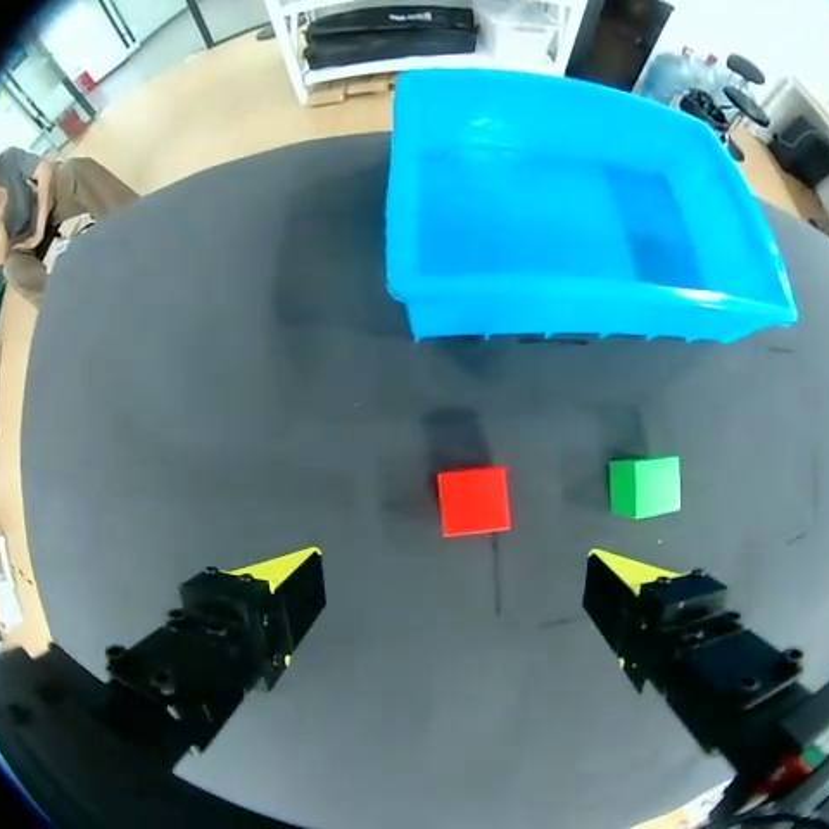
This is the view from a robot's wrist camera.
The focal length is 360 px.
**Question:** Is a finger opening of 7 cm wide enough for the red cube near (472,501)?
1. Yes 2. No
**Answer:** 1

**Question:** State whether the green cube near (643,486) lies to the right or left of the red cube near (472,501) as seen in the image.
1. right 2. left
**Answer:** 1

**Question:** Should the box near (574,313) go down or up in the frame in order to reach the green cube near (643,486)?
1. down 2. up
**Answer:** 1

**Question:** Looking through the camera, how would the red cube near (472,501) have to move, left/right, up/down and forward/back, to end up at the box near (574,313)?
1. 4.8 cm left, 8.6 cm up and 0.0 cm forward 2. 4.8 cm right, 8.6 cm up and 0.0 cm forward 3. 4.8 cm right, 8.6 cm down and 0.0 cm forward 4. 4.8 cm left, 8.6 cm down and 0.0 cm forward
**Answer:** 2

